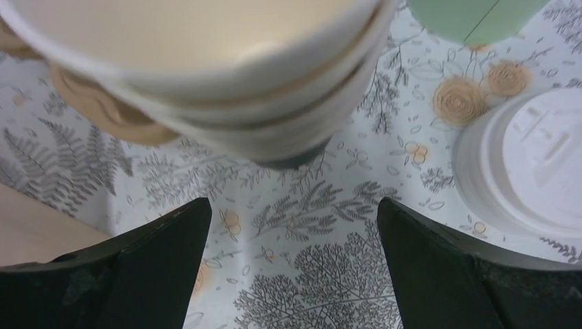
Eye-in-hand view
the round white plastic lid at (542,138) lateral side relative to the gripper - Right.
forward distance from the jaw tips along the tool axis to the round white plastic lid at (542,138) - 1.4 in.
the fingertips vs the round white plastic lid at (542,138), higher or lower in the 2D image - Lower.
